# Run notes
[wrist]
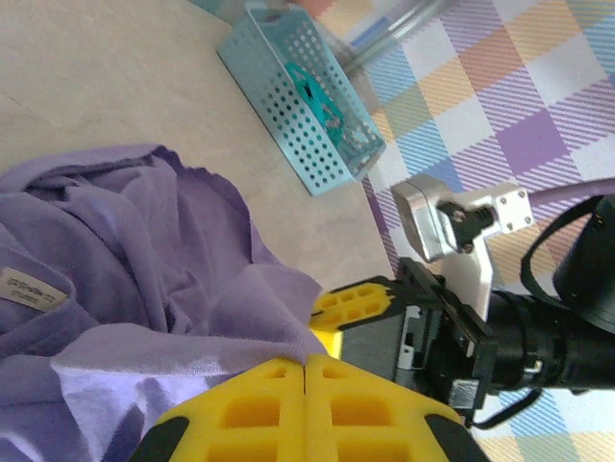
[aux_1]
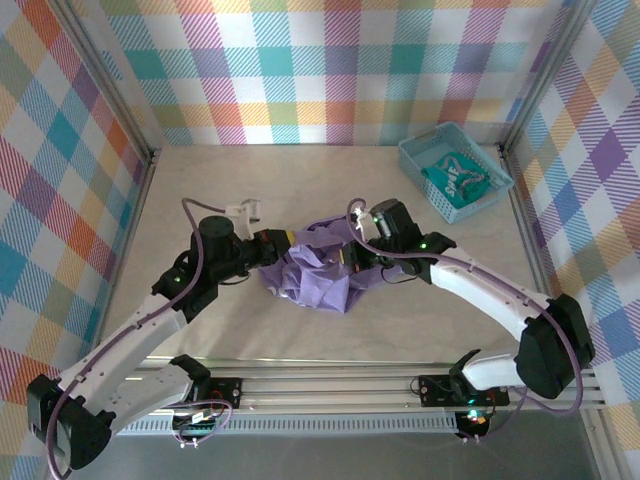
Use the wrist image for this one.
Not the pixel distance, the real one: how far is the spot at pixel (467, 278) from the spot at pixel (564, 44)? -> 64.0 centimetres
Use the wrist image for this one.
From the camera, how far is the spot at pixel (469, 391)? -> 18.6 centimetres
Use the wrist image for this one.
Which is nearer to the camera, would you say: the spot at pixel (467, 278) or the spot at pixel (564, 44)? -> the spot at pixel (467, 278)
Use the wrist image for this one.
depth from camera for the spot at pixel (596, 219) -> 19.0 centimetres
